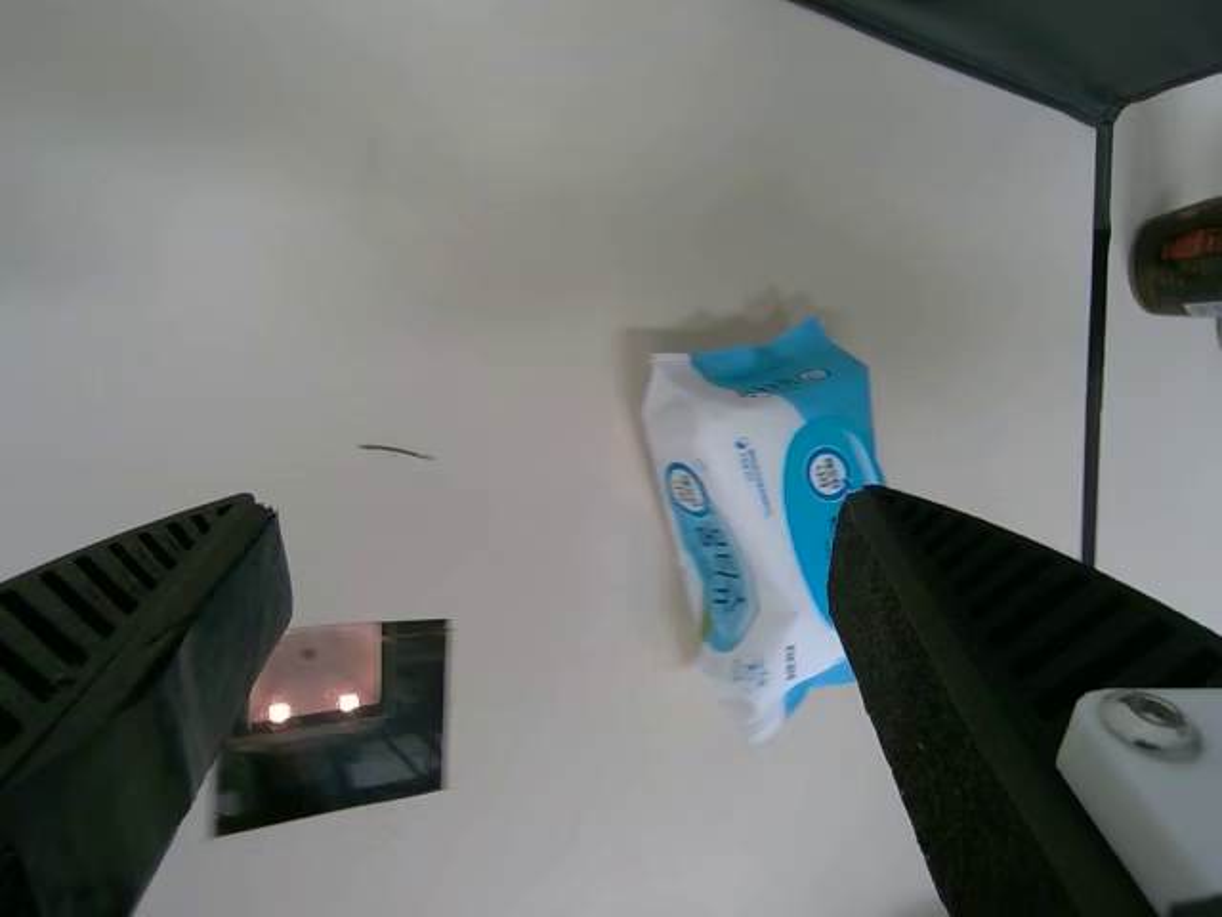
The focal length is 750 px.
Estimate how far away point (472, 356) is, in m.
0.244
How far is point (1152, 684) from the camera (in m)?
0.071
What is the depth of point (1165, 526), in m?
0.481
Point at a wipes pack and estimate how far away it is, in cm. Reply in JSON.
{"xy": [736, 537], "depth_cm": 25.0}
